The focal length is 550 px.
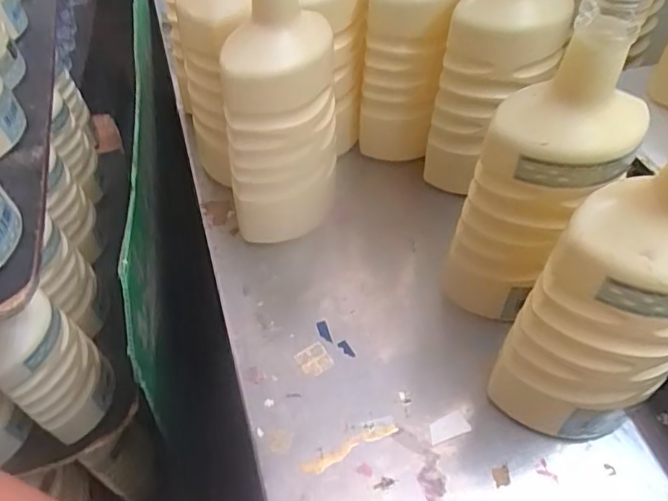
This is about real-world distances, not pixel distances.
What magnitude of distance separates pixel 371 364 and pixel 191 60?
0.881 feet

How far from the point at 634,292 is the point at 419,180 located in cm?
29.1

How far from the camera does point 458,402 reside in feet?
1.265

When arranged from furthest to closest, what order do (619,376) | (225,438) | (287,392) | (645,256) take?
(225,438) > (287,392) > (619,376) > (645,256)

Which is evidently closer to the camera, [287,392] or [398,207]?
[287,392]

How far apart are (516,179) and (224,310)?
0.784 ft

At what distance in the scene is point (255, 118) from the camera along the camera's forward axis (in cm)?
37.0

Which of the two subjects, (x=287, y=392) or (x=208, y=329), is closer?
(x=287, y=392)

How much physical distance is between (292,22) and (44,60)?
41.2cm

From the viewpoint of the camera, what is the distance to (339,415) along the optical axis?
0.385 m

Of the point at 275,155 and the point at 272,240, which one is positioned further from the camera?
the point at 272,240

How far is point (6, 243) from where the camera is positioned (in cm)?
43.6

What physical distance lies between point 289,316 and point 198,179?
6.94 inches

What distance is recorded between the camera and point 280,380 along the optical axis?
40.0cm

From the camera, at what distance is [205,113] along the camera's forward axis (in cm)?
45.5

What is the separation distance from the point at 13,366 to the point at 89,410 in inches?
5.34

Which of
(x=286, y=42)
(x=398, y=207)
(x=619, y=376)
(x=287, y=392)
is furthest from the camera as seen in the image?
(x=398, y=207)

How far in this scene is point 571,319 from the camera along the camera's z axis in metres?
0.288

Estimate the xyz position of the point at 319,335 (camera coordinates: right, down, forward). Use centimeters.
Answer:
(-1.1, 6.3, 42.0)

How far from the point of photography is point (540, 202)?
0.325 meters

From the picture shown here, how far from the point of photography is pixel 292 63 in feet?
1.160

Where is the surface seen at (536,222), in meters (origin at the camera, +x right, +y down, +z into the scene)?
(0.125, -0.018, 0.338)

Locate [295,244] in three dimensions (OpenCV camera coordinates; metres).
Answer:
(-0.034, -0.006, 0.477)
